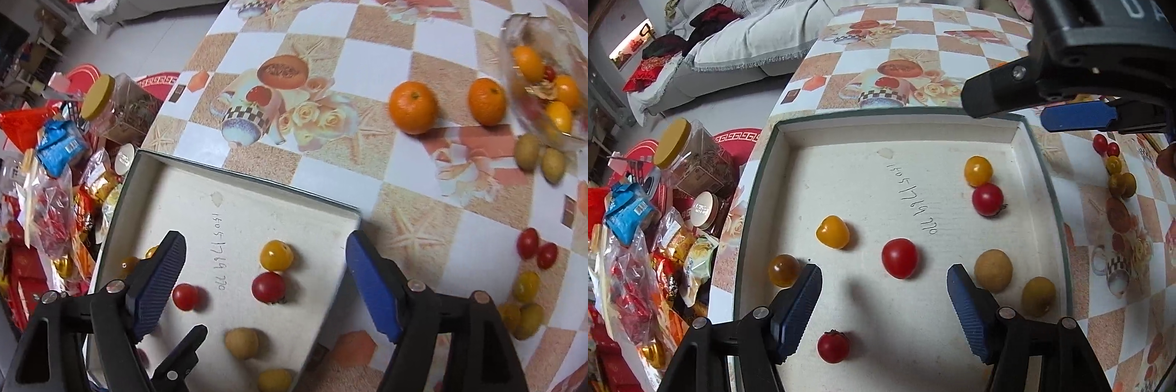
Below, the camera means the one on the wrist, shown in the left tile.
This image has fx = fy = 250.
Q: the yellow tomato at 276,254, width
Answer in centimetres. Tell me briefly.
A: The yellow tomato at 276,254 measures 2 cm across.
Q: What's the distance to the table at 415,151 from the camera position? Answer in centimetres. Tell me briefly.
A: From where the picture was taken, the table at 415,151 is about 16 cm away.
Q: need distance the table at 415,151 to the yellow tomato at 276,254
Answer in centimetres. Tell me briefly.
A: The estimated distance from the yellow tomato at 276,254 to the table at 415,151 is 13 cm.
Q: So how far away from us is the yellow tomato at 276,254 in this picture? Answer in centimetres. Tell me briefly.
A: The distance from the camera to the yellow tomato at 276,254 is 16 cm.
